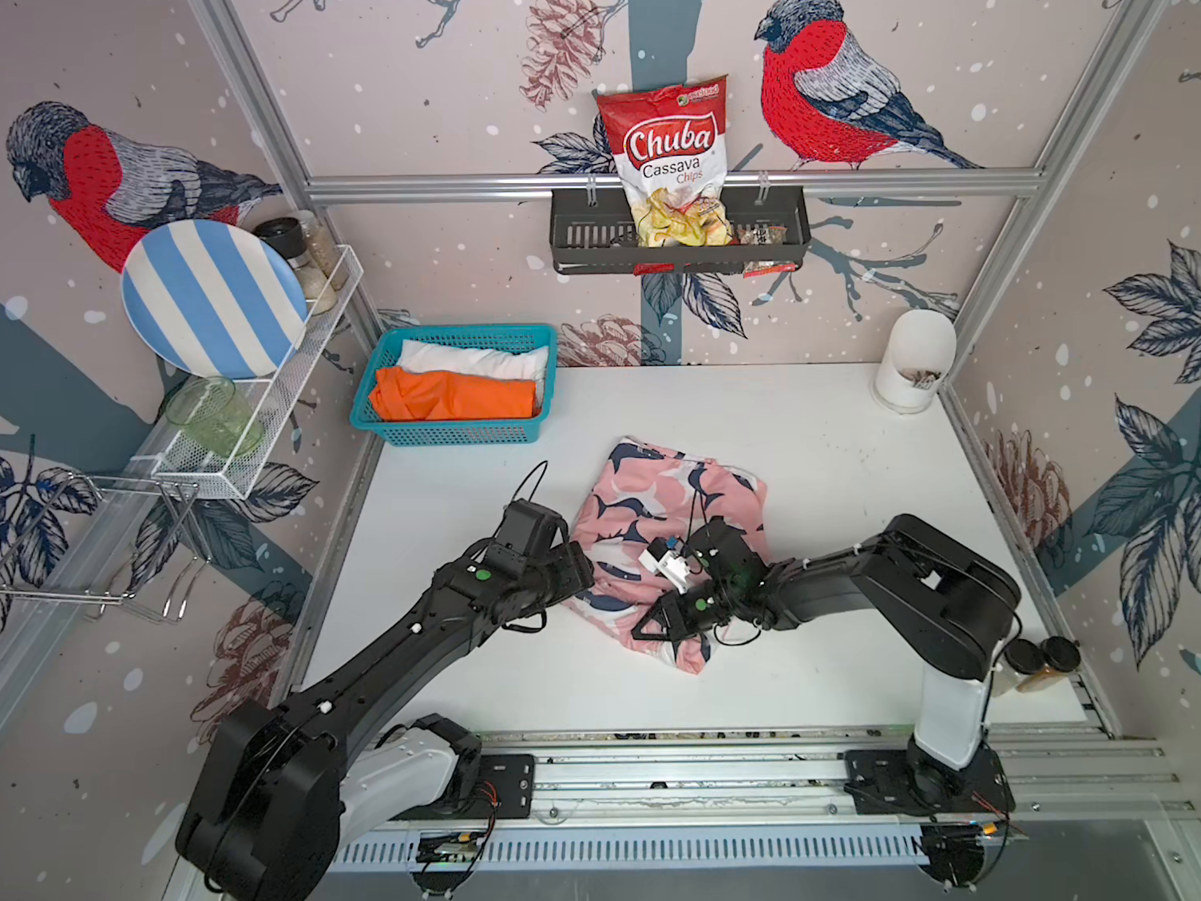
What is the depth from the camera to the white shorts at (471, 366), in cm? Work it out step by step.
Real size ≈ 30.2 cm
Edge pixels: (396, 362), (546, 370)
Apparent size = √((546 − 396)² + (370 − 362)²) = 150 px
Focal length ≈ 580 px
Depth = focal length × real size / apparent size = 580 × 30.2 / 150 = 116.8 cm
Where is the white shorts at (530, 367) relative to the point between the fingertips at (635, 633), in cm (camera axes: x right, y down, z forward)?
-20.7, -42.1, 27.3
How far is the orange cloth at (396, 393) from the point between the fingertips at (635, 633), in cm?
61.7
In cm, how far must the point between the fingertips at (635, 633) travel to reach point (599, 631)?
5.5
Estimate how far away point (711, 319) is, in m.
1.219
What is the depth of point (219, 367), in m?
0.739
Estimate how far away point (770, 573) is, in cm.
76.1
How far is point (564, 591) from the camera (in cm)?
75.7
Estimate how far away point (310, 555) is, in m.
0.994
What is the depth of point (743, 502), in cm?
99.9
